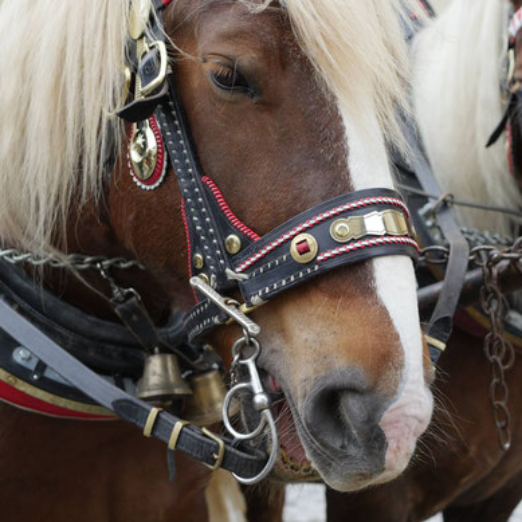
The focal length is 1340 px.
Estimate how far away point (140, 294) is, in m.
1.538
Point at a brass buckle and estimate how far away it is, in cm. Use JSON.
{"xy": [161, 69], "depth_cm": 132.3}
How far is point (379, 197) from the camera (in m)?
1.283
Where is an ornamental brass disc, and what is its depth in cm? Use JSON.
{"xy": [144, 150], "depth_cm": 136.9}
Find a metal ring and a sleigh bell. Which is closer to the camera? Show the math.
Metal ring: pixel (228, 420), depth ~ 136.3 cm
Sleigh bell: pixel (205, 399), depth ~ 160.8 cm
Depths: 136.3 < 160.8
Closer to the camera: metal ring
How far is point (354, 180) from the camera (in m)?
1.292
